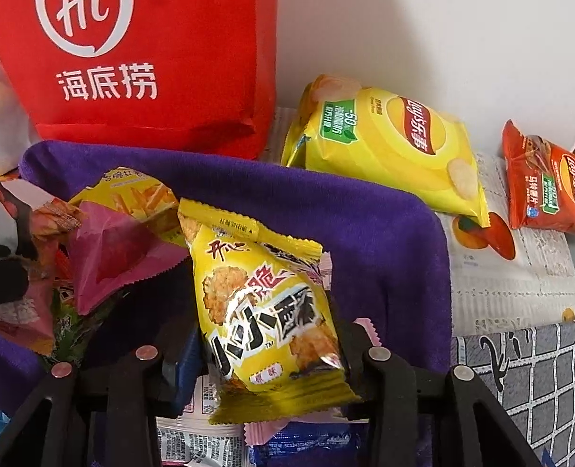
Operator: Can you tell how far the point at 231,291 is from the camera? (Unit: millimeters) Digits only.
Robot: 83
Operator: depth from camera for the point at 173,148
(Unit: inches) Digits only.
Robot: 7.7
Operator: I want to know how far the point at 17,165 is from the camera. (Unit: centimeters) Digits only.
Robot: 21.5
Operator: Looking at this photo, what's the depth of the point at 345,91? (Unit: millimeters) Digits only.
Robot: 223
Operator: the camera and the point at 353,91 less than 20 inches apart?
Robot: Yes
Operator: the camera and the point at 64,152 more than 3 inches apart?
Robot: Yes
